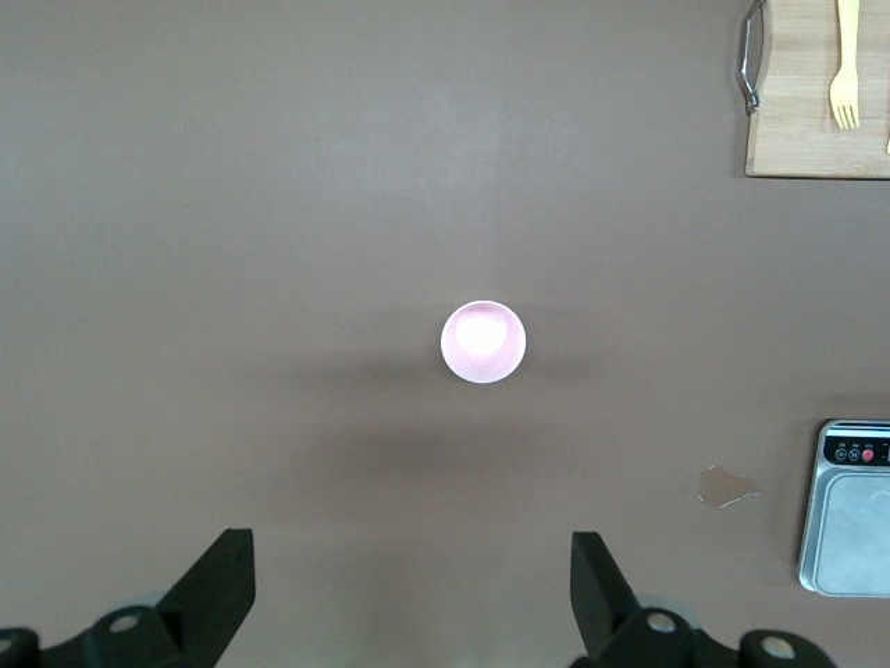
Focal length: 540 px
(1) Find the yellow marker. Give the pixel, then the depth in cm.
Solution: No yellow marker visible.
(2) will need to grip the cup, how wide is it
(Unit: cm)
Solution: 8.8 cm.
